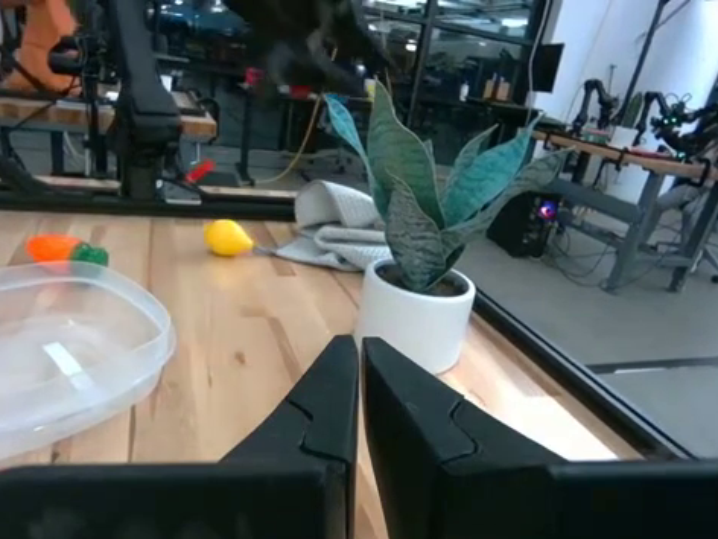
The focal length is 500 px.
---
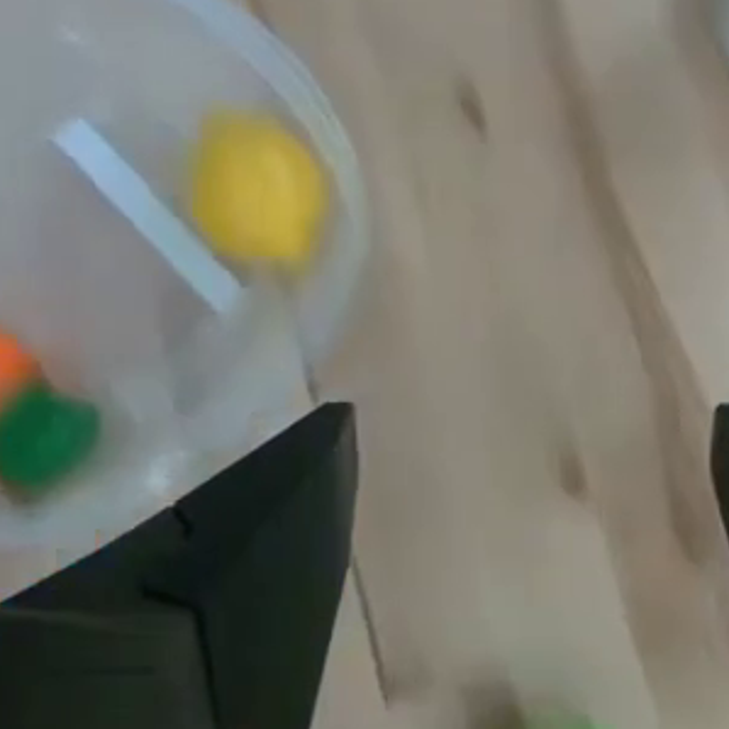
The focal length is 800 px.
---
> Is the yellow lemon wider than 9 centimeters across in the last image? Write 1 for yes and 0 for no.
0
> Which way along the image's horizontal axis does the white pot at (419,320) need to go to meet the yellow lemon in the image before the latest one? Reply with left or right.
Left.
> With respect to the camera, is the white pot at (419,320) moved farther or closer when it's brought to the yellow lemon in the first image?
Farther.
